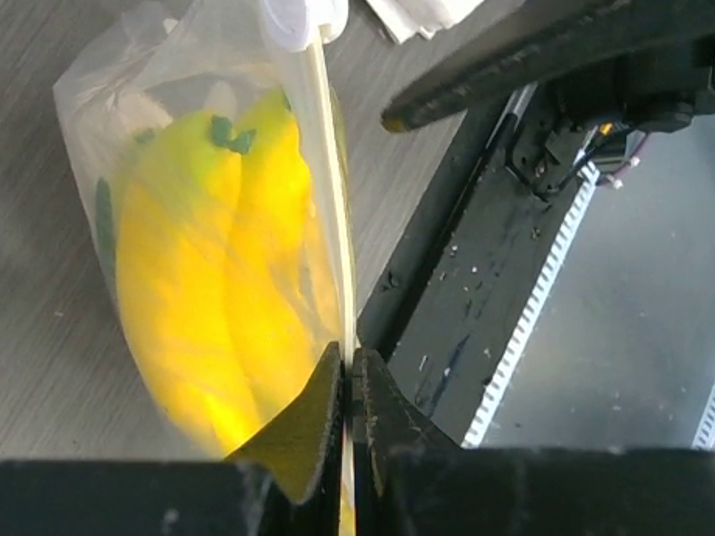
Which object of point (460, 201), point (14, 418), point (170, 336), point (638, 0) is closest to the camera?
point (638, 0)

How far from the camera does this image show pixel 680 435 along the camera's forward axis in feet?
2.330

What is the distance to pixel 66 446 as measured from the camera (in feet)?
1.116

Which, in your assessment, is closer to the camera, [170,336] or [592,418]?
[170,336]

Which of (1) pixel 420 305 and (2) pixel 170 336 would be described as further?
(1) pixel 420 305

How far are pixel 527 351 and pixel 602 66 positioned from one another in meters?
0.249

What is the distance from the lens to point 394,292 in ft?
1.563

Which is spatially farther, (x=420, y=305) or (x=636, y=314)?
(x=636, y=314)

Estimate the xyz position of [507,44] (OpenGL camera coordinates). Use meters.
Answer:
(0.028, 0.041, -0.112)

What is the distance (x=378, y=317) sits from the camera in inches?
18.41

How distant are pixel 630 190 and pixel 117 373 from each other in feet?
1.684

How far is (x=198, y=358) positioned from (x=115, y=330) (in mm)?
156

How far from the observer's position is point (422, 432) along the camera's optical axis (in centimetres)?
8.8

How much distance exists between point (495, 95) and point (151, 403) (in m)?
0.310

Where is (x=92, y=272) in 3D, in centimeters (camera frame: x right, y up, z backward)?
(-14.8, -0.3, -34.2)

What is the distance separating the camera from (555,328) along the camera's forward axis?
566 millimetres

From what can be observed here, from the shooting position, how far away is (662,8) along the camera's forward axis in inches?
3.95

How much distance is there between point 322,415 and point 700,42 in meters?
0.443

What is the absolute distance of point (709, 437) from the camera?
751 millimetres

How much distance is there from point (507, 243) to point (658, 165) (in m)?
0.243

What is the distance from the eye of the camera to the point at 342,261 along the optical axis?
0.132 meters

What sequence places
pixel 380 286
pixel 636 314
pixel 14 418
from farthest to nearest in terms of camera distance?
pixel 636 314 → pixel 380 286 → pixel 14 418

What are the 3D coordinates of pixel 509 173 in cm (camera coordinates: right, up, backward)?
(12.8, 8.0, -51.7)
